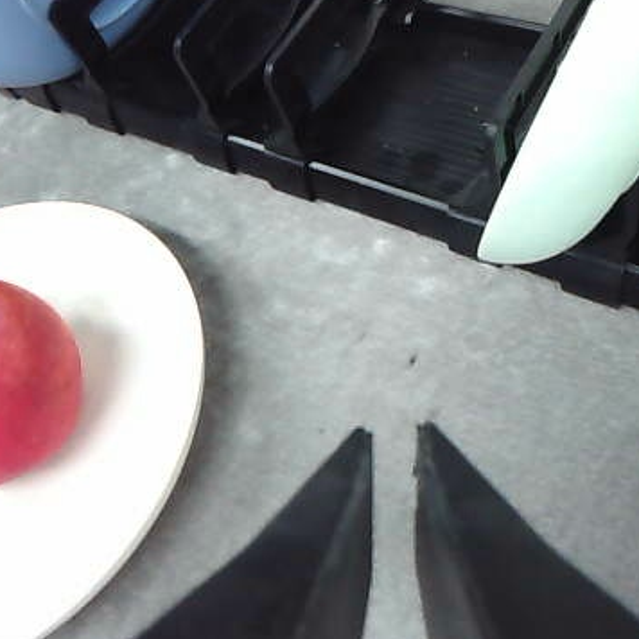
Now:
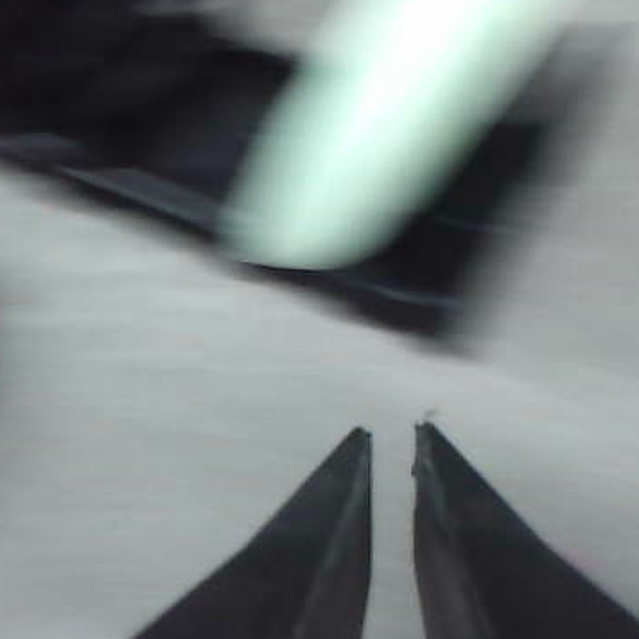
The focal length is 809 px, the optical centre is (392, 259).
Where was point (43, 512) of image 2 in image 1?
hidden
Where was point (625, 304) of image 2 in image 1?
out of view
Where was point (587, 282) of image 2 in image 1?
out of view
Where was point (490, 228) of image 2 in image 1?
out of view
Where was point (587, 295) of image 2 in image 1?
out of view
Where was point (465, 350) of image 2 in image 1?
out of view
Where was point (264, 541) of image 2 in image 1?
on the gripper
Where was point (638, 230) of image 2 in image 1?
out of view
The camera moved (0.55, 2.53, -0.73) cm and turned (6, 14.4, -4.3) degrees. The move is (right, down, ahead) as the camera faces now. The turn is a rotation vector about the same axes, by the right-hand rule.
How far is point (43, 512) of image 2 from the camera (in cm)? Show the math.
Match in image 1: hidden, so can't triangulate
Depth by eye ≈ 26.9 cm
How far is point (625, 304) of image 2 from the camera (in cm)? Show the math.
Match in image 1: out of view, so can't triangulate
Depth by eye ≈ 32.2 cm
